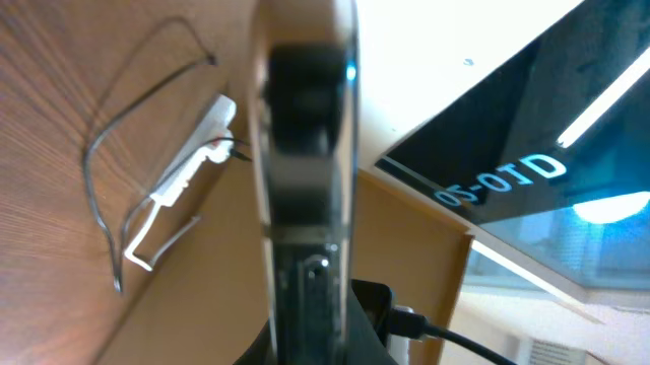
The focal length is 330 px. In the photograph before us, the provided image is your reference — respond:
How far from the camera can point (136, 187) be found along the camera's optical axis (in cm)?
44.4

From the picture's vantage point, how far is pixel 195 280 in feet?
2.774

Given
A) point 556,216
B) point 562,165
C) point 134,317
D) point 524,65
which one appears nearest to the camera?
point 524,65

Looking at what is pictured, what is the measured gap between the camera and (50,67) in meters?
0.217

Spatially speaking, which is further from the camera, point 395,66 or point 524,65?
point 395,66

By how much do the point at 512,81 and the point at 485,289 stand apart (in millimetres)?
1358

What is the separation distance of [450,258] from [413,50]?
72.7 cm

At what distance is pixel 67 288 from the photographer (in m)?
0.409

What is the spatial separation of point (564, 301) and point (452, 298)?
2.032ft

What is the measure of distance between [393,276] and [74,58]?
93.7 cm

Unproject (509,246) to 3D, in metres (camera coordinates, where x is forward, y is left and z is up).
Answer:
(1.192, -0.667, -0.233)

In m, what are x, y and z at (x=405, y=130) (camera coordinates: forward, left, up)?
(0.787, -0.190, 0.126)

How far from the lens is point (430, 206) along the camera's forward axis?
3.664 ft

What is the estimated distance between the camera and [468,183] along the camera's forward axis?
0.919 metres

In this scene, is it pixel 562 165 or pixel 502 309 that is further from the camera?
pixel 502 309

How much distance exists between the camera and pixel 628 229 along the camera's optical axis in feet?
2.636

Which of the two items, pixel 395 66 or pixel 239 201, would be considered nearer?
pixel 395 66

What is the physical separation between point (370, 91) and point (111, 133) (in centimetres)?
52.3

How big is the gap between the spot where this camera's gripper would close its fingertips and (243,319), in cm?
83.6

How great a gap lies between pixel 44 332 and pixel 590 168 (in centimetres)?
95.8

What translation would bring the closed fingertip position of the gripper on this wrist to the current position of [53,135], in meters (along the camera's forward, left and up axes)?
(0.155, 0.208, 0.070)

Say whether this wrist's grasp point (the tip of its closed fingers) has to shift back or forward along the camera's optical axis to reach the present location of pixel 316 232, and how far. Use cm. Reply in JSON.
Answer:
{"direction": "back", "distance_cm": 4.0}

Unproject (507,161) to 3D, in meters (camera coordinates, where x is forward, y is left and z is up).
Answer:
(0.759, -0.420, 0.049)

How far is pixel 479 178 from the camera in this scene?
0.873 m

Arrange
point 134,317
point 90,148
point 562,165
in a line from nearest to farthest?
point 90,148 → point 562,165 → point 134,317

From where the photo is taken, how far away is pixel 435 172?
94.4 cm

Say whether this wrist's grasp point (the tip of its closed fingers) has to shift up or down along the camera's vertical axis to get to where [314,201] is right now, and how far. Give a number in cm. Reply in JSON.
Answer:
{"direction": "up", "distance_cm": 3.1}
